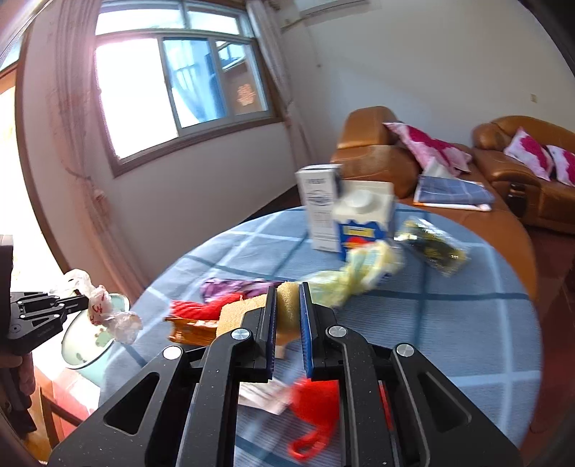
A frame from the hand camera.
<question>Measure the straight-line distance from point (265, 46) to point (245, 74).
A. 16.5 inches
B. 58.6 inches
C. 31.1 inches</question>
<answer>A</answer>
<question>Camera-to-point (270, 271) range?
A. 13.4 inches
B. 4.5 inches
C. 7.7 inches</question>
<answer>A</answer>
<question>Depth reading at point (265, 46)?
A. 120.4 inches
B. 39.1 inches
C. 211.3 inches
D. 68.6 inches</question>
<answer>D</answer>
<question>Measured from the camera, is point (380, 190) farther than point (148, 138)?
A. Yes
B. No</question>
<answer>B</answer>
